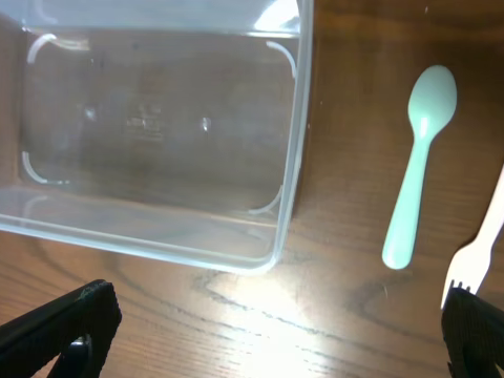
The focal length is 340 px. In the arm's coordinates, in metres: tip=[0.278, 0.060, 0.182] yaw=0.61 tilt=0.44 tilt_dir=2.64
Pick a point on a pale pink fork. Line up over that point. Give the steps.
Pale pink fork: at (468, 268)
Spot straight below the gripper: (323, 221)
Offset right in the picture ≈ 0.111 m
Offset up in the picture ≈ -0.031 m
Picture right, in the arm's axes = (cos(yaw), sin(yaw)) = (cos(0.61), sin(0.61)) = (0.820, 0.573)
Picture up, in the arm's axes = (-sin(yaw), cos(yaw)) = (-0.573, 0.820)
Move = offset right × picture right + offset up × picture up = 0.111 × (0.820, 0.573) + (-0.031) × (-0.573, 0.820) = (0.109, 0.038) m
New position = tip + move = (0.278, 0.060) + (0.109, 0.038) = (0.387, 0.098) m
Length of the move = √(0.109² + 0.038²) = 0.115 m
Lined up to begin with (within 0.02 m)? 0.115 ≥ 0.02, so no
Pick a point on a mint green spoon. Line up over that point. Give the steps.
Mint green spoon: at (433, 98)
Spot straight below the gripper: (323, 221)
Offset right in the picture ≈ 0.080 m
Offset up in the picture ≈ 0.098 m
Picture right, in the arm's axes = (cos(yaw), sin(yaw)) = (cos(0.61), sin(0.61)) = (0.820, 0.573)
Picture up, in the arm's axes = (-sin(yaw), cos(yaw)) = (-0.573, 0.820)
Move = offset right × picture right + offset up × picture up = 0.080 × (0.820, 0.573) + 0.098 × (-0.573, 0.820) = (0.009, 0.126) m
New position = tip + move = (0.278, 0.060) + (0.009, 0.126) = (0.287, 0.186) m
Length of the move = √(0.009² + 0.126²) = 0.126 m
Lined up to begin with (within 0.02 m)? 0.126 ≥ 0.02, so no
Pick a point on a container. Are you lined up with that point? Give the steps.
Container: at (125, 101)
Spot straight below the gripper: (323, 221)
Offset right in the picture ≈ -0.183 m
Offset up in the picture ≈ 0.106 m
Picture right, in the arm's axes = (cos(yaw), sin(yaw)) = (cos(0.61), sin(0.61)) = (0.820, 0.573)
Picture up, in the arm's axes = (-sin(yaw), cos(yaw)) = (-0.573, 0.820)
Move = offset right × picture right + offset up × picture up = -0.183 × (0.820, 0.573) + 0.106 × (-0.573, 0.820) = (-0.211, -0.018) m
New position = tip + move = (0.278, 0.060) + (-0.211, -0.018) = (0.067, 0.042) m
Length of the move = √((-0.211)² + (-0.018)²) = 0.212 m
Lined up (within 0.02 m)? 0.212 ≥ 0.02, so no
